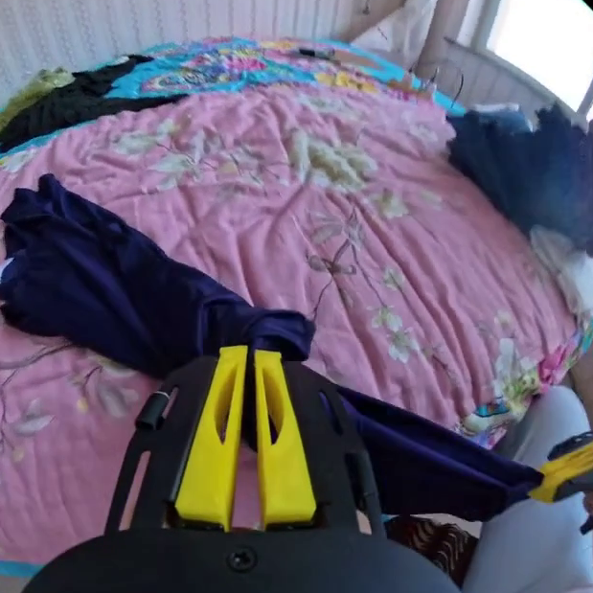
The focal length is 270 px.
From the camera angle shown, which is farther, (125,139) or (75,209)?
(125,139)

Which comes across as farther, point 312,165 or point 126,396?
point 312,165

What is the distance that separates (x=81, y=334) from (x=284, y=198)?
34.4cm

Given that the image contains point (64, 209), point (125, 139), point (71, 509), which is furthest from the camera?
point (125, 139)

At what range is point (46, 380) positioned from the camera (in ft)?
0.67

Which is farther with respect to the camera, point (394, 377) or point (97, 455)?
point (394, 377)

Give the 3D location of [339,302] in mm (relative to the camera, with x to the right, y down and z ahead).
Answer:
(52, 6, 326)

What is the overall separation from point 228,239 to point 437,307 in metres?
0.30

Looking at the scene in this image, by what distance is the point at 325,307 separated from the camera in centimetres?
31.9

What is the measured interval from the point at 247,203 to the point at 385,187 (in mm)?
255

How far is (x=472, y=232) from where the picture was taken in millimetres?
465

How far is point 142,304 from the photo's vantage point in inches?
9.94

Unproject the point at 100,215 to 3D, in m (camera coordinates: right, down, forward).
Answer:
(-0.272, -0.130, 0.314)

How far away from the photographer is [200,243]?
33.9 cm

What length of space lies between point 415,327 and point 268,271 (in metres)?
0.20

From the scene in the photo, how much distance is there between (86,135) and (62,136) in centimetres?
9.0

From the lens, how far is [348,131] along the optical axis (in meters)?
0.57

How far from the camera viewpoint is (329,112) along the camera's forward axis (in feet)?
1.99

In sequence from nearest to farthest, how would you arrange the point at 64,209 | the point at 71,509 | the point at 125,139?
the point at 71,509 < the point at 64,209 < the point at 125,139

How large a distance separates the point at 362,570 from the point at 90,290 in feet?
1.10

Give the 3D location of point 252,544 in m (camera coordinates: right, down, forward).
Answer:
(-0.007, 0.050, 0.039)

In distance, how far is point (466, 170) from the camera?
1.946 feet

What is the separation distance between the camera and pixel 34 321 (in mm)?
221
